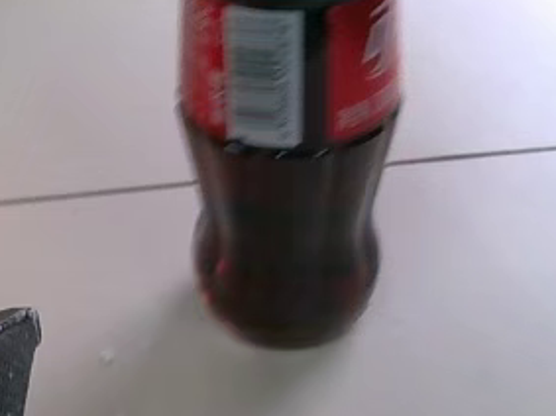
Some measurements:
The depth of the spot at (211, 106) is 18 cm.
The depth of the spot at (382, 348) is 22 cm.
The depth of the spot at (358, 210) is 21 cm.
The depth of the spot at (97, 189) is 27 cm.
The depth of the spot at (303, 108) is 17 cm.
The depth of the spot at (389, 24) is 17 cm.
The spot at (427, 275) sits 24 cm from the camera.
